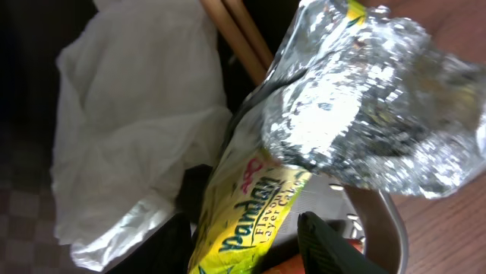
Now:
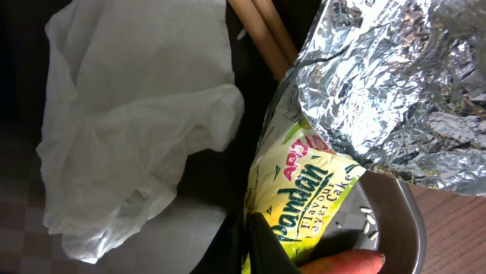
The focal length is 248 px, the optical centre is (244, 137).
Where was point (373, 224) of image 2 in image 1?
[360, 230]
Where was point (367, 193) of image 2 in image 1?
[352, 201]
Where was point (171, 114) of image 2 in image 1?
[169, 134]
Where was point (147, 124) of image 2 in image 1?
[147, 143]
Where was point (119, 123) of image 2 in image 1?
[122, 143]
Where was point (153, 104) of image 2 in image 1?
[152, 126]
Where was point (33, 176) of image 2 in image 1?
[44, 191]
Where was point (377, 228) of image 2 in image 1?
[363, 234]
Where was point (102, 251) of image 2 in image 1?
[107, 259]
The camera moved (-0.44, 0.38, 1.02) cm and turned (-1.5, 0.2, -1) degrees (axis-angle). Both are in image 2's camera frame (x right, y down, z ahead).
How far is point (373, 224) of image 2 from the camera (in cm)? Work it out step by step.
Same point in image 1: (360, 230)
Lens distortion: small
Corrected for the turn = (360, 230) rotated by (1.5, -0.2, 1) degrees = (356, 224)
Parallax in x = 356 − 373 = -17 px
Pixels from centre = 356 − 244 = 112 px
Depth = (focal length × move right − pixels from centre × move ahead) / parallax = (248 × (-0.44) − 112 × 1.02) / (-17) = (-109.12 − 114.24) / (-17) = -223.36 / (-17) = 13.1 cm
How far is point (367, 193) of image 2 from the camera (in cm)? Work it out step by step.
Same point in image 1: (352, 201)
Lens distortion: small
Corrected for the turn = (352, 201) rotated by (1.5, -0.2, 1) degrees = (349, 196)
Parallax in x = 349 − 367 = -18 px
Pixels from centre = 349 − 244 = 105 px
Depth = (focal length × move right − pixels from centre × move ahead) / parallax = (248 × (-0.44) − 105 × 1.02) / (-18) = (-109.12 − 107.1) / (-18) = -216.22 / (-18) = 12.0 cm
